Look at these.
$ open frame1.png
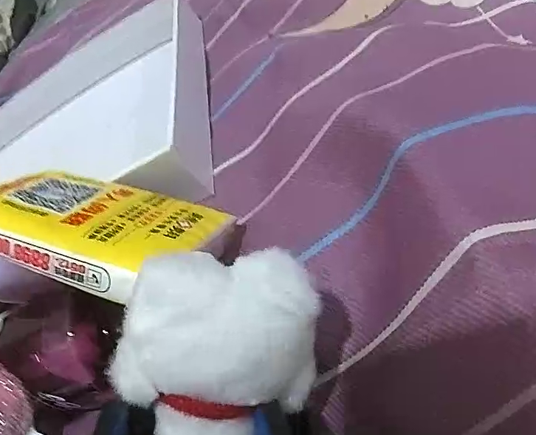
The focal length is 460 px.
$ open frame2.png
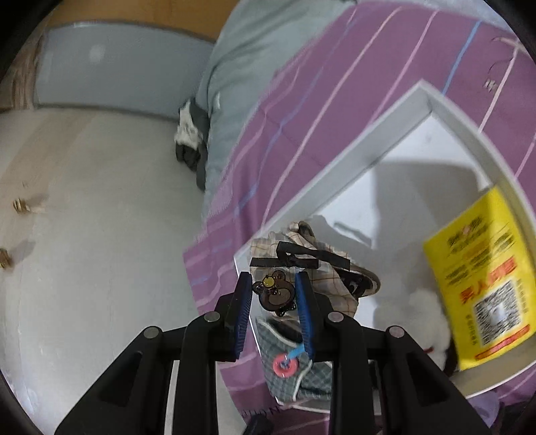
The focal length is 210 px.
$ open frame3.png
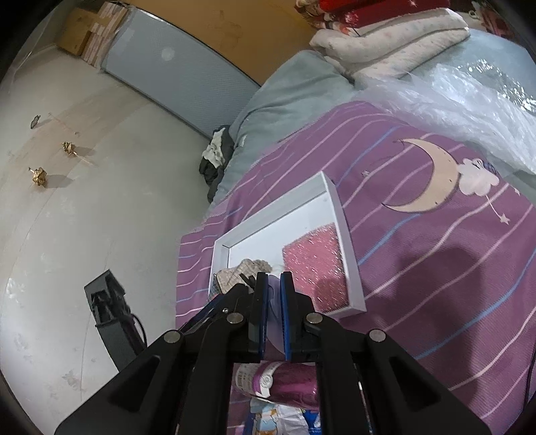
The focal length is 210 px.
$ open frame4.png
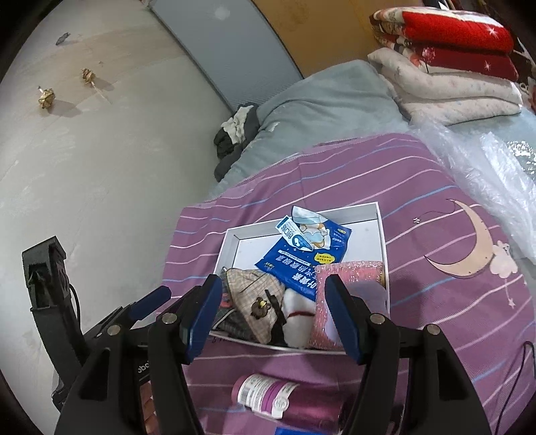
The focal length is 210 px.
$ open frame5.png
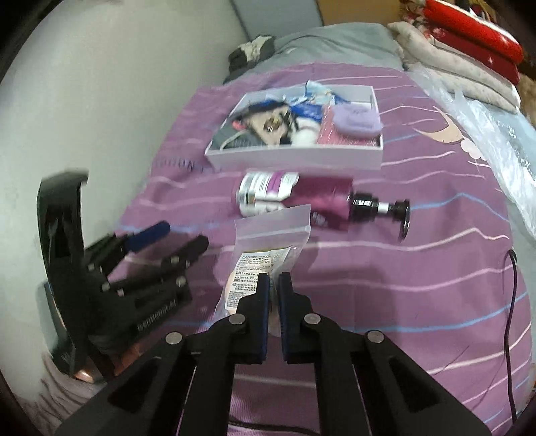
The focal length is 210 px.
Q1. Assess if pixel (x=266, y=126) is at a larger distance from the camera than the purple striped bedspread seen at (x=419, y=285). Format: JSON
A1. {"value": true}

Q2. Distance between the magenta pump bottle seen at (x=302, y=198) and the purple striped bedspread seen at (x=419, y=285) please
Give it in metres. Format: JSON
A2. {"value_m": 0.146}

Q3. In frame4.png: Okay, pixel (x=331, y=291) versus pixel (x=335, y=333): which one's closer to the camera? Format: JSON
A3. {"value": "pixel (x=331, y=291)"}

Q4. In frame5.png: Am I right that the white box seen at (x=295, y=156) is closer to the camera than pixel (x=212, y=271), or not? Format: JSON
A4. {"value": false}

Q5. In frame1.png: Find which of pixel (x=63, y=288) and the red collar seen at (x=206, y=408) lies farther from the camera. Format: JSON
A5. {"value": "pixel (x=63, y=288)"}

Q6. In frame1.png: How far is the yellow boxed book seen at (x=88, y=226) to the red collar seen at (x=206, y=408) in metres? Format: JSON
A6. {"value_m": 0.078}

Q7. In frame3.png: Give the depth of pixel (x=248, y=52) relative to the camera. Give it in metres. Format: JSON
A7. {"value_m": 0.729}

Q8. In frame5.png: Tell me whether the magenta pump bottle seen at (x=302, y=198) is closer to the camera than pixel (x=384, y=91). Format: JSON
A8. {"value": true}

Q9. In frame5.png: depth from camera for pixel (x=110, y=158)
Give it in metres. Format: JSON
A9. {"value_m": 0.373}

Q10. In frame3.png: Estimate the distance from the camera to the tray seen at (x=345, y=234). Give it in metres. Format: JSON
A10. {"value_m": 0.228}

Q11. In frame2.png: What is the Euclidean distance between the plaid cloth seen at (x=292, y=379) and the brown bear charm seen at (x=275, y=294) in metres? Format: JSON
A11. {"value_m": 0.107}

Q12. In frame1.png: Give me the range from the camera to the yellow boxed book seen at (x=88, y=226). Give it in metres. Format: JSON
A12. {"value_m": 0.150}

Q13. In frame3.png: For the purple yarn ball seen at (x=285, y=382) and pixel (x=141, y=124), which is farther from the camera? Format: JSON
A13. {"value": "pixel (x=141, y=124)"}

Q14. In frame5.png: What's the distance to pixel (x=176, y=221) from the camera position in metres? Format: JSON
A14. {"value_m": 0.266}

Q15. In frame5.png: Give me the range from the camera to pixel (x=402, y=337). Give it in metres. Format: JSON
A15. {"value_m": 0.130}

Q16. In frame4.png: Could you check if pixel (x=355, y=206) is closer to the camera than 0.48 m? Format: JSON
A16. {"value": true}

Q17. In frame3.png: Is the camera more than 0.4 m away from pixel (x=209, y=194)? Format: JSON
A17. {"value": true}

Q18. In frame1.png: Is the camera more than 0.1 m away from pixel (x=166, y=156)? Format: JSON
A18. {"value": true}

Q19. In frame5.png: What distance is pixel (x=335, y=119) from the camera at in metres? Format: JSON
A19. {"value_m": 0.225}

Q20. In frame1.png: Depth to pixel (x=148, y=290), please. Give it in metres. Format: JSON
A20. {"value_m": 0.112}

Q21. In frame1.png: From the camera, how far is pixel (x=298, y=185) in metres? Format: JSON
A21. {"value_m": 0.192}

